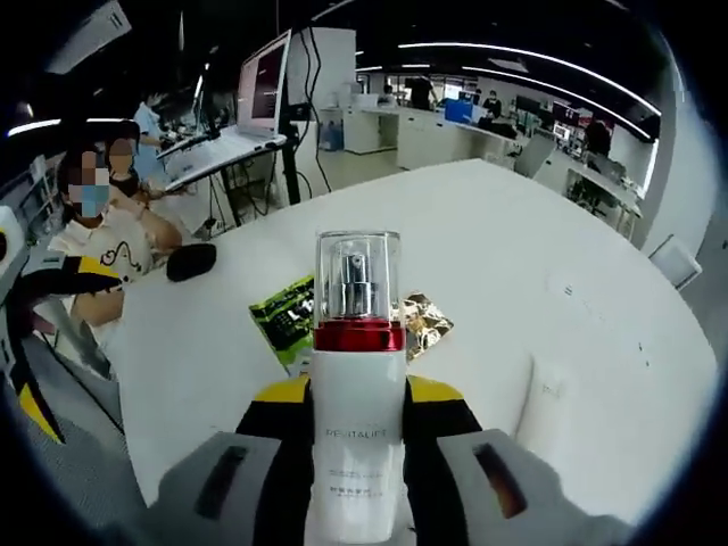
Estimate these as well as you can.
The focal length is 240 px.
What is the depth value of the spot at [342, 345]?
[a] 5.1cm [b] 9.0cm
b
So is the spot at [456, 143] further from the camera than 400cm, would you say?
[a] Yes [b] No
b
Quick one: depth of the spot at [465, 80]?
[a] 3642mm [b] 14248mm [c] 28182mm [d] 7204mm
a
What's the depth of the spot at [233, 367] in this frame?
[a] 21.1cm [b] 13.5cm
a
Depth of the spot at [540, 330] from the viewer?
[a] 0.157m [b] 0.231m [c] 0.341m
b
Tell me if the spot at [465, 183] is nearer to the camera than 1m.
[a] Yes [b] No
a
